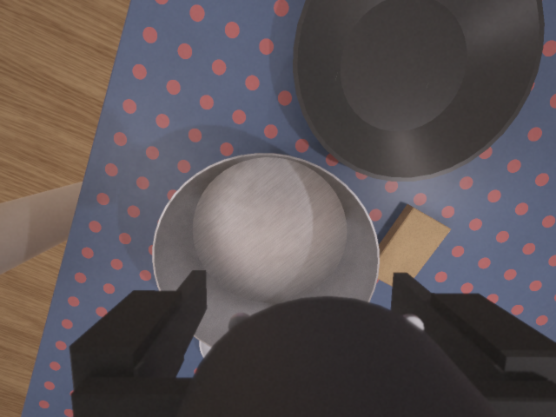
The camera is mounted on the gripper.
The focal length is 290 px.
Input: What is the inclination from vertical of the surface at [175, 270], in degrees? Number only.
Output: 7
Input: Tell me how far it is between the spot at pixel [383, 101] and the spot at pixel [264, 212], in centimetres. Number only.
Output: 12.0
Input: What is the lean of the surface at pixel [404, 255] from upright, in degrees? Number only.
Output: 90
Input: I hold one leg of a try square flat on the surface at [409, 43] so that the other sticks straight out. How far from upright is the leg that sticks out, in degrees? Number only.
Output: 0
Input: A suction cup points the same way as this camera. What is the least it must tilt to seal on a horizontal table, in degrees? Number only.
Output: 15
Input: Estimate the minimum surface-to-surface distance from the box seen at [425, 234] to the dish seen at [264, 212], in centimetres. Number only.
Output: 1.9
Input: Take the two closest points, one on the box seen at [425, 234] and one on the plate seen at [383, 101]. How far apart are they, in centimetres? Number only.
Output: 2.6
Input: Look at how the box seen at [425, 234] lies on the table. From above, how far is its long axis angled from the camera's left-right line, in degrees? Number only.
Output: 61
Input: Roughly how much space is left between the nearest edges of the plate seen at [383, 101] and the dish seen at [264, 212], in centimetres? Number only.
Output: 1.2
